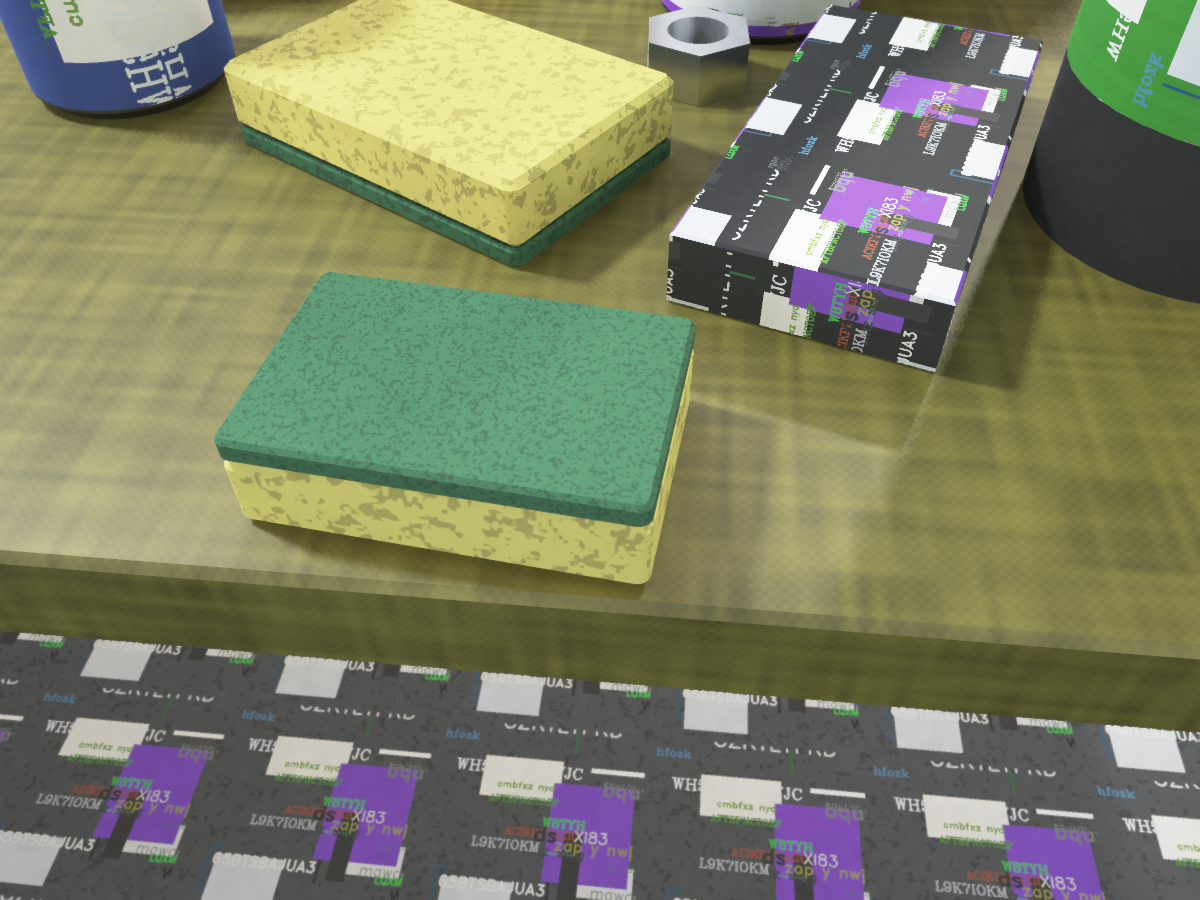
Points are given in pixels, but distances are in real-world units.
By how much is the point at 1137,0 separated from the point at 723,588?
166 millimetres

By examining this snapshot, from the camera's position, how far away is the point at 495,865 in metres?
0.875

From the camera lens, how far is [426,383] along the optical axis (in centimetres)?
20.3

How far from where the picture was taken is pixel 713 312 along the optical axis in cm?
25.5

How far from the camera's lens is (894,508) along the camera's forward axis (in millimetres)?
211

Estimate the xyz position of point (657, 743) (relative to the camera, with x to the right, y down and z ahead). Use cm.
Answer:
(5.4, 27.5, 95.3)

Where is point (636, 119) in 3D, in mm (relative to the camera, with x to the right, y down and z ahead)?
(10, -92, 282)

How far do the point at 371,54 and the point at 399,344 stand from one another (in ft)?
0.434

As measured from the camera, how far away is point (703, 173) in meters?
0.301

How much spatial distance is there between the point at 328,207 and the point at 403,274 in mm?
41

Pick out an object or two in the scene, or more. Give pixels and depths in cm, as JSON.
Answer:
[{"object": "box", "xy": [859, 186], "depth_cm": 25.7}, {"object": "sponge", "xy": [456, 119], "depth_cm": 27.3}]

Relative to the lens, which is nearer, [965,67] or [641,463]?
[641,463]

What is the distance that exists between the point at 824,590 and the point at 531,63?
18.2 centimetres

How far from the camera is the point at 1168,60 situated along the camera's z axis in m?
0.229

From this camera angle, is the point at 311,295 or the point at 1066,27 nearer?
the point at 311,295

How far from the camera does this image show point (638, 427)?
0.636 feet

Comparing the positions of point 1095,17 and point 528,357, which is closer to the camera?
point 528,357

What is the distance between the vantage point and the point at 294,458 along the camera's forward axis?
0.624 ft
